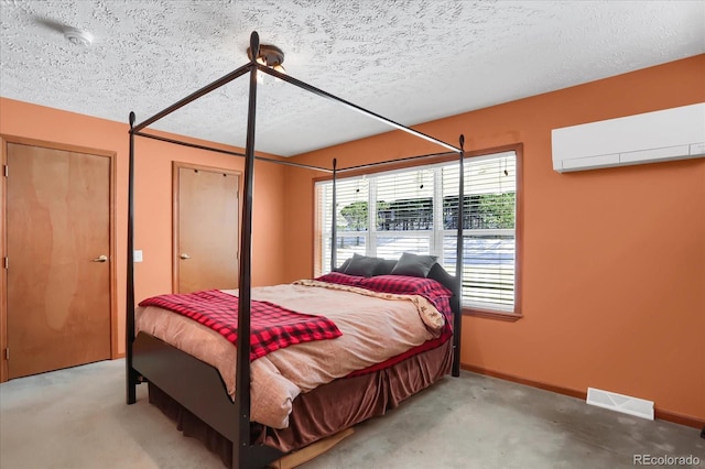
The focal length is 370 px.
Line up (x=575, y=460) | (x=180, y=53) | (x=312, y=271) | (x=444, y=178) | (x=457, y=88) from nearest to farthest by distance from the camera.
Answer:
(x=575, y=460) → (x=180, y=53) → (x=457, y=88) → (x=444, y=178) → (x=312, y=271)

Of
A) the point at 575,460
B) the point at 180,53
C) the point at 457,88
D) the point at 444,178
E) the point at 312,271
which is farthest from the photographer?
the point at 312,271

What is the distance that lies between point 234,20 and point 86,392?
2999 millimetres

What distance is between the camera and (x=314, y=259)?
5.00m

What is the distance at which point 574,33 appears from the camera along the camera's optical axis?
85.7 inches

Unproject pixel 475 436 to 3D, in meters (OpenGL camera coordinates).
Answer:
(0.77, -1.27, -2.31)

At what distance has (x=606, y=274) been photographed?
2756mm

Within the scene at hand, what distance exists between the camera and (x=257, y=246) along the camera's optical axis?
16.8 ft

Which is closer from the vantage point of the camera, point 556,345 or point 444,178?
point 556,345

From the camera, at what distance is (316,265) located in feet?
16.4

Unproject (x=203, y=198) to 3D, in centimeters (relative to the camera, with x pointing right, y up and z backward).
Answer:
(-181, 44, -447)

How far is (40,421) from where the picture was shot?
8.13 ft

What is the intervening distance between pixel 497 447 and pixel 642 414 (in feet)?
3.91

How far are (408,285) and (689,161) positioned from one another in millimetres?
2136

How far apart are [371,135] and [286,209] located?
180 cm

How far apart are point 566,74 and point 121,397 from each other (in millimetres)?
4150

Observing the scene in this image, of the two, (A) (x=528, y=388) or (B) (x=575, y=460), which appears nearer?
(B) (x=575, y=460)

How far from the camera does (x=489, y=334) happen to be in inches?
132

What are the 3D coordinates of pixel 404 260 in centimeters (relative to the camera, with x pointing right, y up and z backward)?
(52, -26, -368)

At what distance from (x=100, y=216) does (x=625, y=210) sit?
183 inches

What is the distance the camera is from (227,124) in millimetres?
3967

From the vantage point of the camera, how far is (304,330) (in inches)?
80.6

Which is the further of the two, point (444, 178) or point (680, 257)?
point (444, 178)
